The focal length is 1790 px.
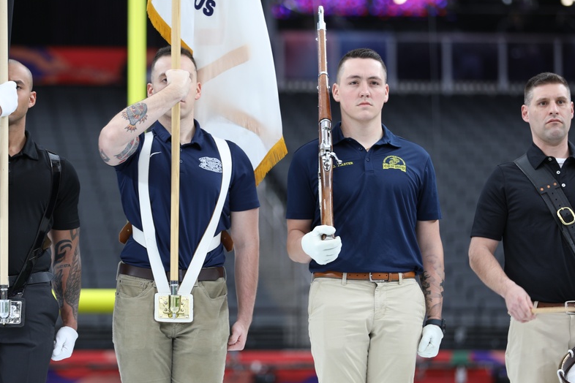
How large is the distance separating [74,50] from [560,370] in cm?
2271

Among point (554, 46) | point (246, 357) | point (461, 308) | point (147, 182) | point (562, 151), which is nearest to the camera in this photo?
point (147, 182)

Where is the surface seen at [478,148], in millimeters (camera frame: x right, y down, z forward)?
(2992, -672, 28149)

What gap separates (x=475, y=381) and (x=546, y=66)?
1656 centimetres

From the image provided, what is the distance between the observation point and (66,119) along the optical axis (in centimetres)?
2714

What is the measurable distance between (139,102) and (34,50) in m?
22.1

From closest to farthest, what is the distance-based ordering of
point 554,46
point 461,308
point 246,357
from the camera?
point 246,357 < point 461,308 < point 554,46

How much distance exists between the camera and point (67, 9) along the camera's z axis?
47.8 feet

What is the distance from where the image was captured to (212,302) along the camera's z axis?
6464 millimetres

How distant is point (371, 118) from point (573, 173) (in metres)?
1.06

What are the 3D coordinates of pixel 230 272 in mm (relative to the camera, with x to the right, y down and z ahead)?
(-631, 888, 19662)

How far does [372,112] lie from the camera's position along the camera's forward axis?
6994 mm

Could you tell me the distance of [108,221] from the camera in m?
22.4

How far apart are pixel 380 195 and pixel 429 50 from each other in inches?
920

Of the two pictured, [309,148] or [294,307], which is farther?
[294,307]

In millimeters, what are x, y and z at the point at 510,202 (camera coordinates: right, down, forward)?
(937, 48, 7538)

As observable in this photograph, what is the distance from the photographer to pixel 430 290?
7040mm

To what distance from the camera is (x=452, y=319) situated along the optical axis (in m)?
18.9

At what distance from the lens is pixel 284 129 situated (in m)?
28.7

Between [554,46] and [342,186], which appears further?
[554,46]

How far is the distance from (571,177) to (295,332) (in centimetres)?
798

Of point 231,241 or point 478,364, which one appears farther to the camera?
point 478,364

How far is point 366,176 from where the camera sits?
6926mm
